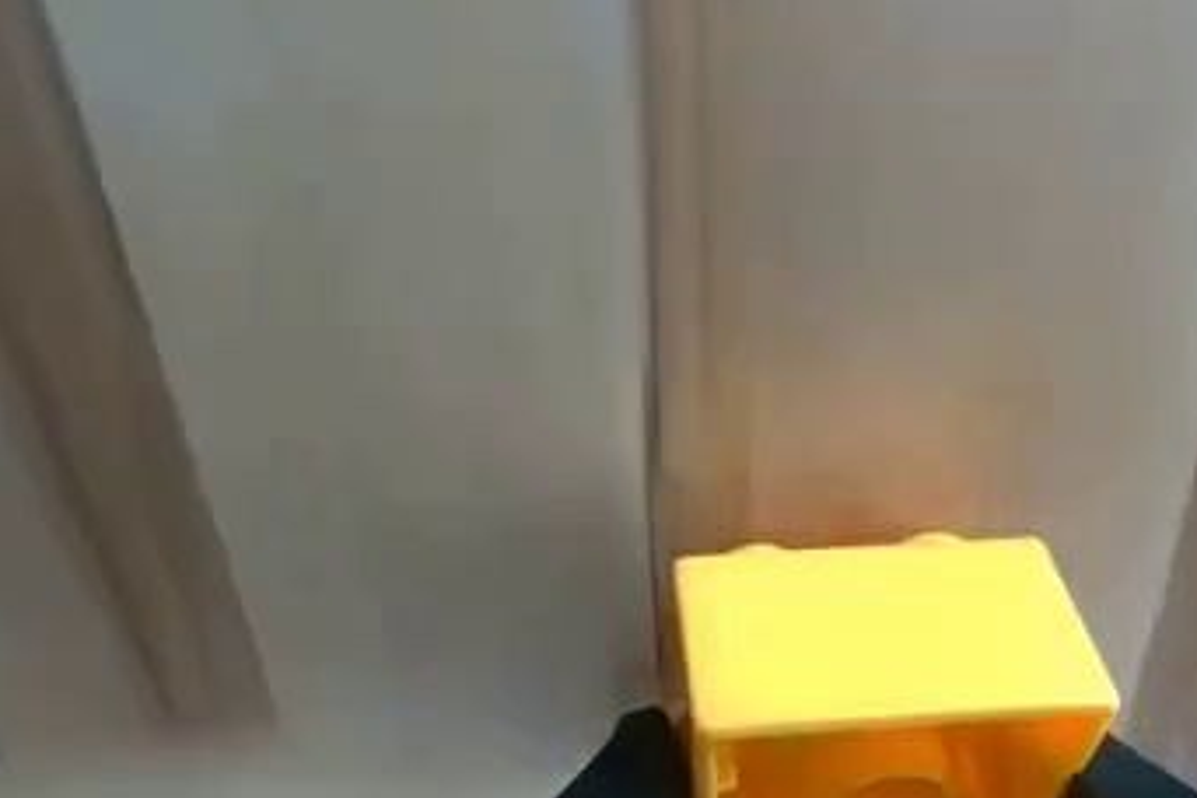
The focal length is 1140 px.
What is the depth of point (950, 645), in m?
0.092
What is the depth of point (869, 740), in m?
0.094
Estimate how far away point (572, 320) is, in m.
0.085
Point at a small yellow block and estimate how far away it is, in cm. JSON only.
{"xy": [890, 736], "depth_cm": 9.5}
